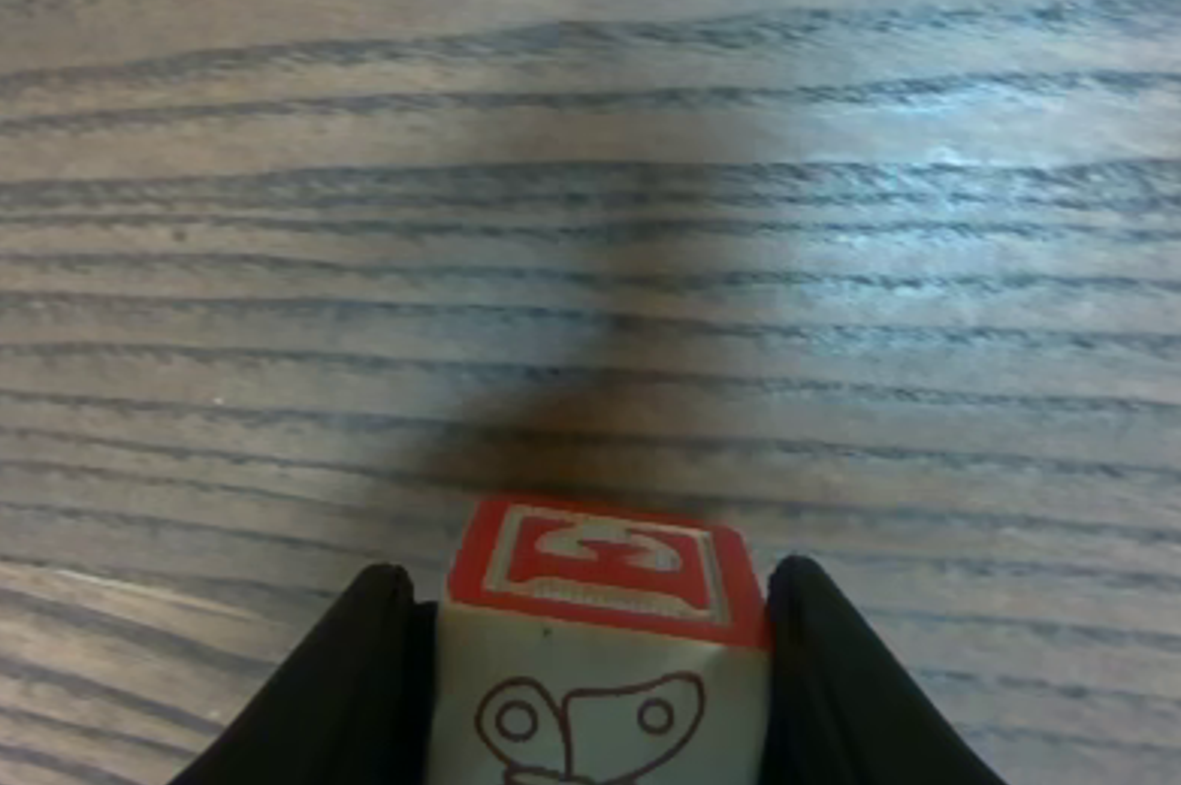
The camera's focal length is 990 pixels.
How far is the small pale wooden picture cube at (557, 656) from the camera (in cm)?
8.2
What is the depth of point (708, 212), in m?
0.125
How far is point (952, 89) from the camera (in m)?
0.121
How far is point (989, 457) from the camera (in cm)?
12.1
